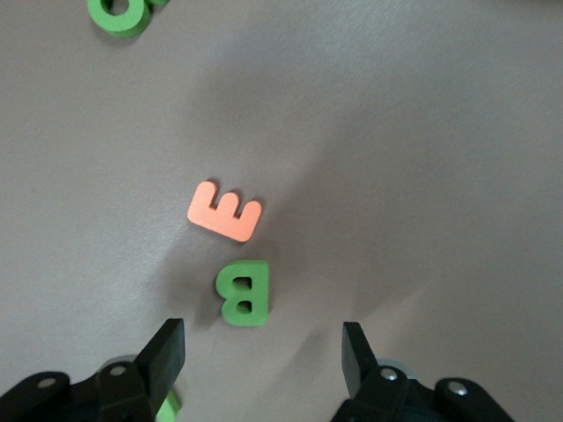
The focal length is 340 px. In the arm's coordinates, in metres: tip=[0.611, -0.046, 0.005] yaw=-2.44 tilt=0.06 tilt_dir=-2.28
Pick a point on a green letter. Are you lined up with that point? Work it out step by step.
Green letter: at (244, 307)
Going straight down, the gripper lands at: (263, 334)
Error right in the picture ≈ -0.009 m
Error up in the picture ≈ 0.016 m
Picture right, in the arm's axes = (cos(yaw), sin(yaw)) = (cos(-2.44), sin(-2.44)) = (-0.764, -0.645)
Picture up, in the arm's axes = (-sin(yaw), cos(yaw)) = (0.645, -0.764)
Move = error right × picture right + error up × picture up = -0.009 × (-0.764, -0.645) + 0.016 × (0.645, -0.764) = (0.017, -0.006) m
New position = tip + move = (0.611, -0.046) + (0.017, -0.006) = (0.628, -0.052) m
Length of the move = √(0.017² + (-0.006)²) = 0.018 m
Lined up (within 0.02 m)? 0.018 < 0.02, so yes
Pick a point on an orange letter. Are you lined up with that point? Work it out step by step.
Orange letter: at (222, 220)
Going straight down, the gripper lands at: (263, 334)
Error right in the picture ≈ -0.018 m
Error up in the picture ≈ 0.061 m
Picture right, in the arm's axes = (cos(yaw), sin(yaw)) = (cos(-2.44), sin(-2.44)) = (-0.764, -0.645)
Picture up, in the arm's axes = (-sin(yaw), cos(yaw)) = (0.645, -0.764)
Move = error right × picture right + error up × picture up = -0.018 × (-0.764, -0.645) + 0.061 × (0.645, -0.764) = (0.053, -0.035) m
New position = tip + move = (0.611, -0.046) + (0.053, -0.035) = (0.664, -0.081) m
Length of the move = √(0.053² + (-0.035)²) = 0.064 m
Lined up (within 0.02 m)? 0.064 ≥ 0.02, so no
